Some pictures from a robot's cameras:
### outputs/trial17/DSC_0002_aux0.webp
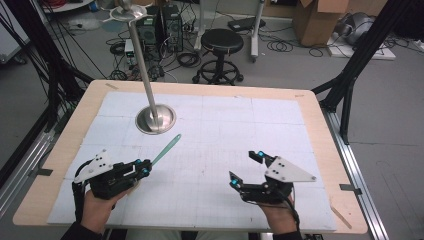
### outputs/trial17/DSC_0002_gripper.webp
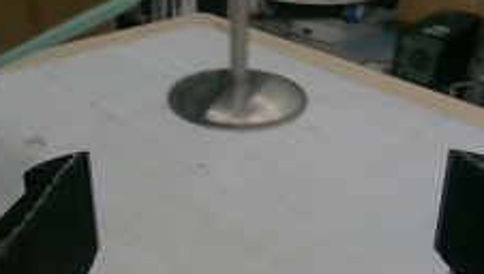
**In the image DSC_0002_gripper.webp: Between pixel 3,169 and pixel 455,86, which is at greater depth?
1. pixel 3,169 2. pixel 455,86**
2.

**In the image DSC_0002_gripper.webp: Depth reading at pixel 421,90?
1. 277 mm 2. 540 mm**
2.

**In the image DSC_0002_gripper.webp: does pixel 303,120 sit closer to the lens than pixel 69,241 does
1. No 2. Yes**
1.

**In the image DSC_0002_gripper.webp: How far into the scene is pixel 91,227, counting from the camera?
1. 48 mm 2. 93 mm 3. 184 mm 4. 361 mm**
2.

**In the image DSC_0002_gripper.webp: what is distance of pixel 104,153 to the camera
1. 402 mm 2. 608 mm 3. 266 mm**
1.

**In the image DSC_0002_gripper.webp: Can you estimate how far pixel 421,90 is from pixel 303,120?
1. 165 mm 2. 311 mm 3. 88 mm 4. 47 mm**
1.

